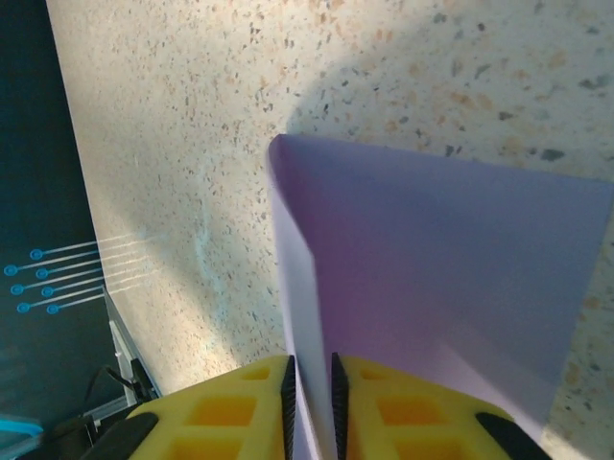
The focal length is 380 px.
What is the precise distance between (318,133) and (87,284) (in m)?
0.71

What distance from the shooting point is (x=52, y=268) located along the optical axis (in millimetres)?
643

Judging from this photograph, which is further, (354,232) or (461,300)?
(354,232)

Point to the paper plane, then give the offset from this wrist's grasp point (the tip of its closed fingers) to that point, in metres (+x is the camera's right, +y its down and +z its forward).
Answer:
(432, 267), offset (0.030, -0.026, 0.002)

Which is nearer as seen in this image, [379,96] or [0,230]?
[379,96]

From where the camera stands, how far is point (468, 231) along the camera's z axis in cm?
8.5

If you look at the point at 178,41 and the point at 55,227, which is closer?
the point at 178,41

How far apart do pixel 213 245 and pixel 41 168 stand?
20.69 inches

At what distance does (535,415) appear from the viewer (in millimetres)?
83

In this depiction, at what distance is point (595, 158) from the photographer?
0.06 meters

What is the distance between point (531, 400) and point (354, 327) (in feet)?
0.18

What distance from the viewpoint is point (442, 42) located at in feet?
0.27

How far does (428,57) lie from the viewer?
84 millimetres

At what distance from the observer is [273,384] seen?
2.85 inches

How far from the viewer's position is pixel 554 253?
72mm

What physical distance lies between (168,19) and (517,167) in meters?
0.19

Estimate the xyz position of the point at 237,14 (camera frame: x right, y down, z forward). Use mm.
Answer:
(-27, -84, 142)

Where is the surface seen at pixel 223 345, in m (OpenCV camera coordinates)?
(-0.054, 0.071, 0.238)
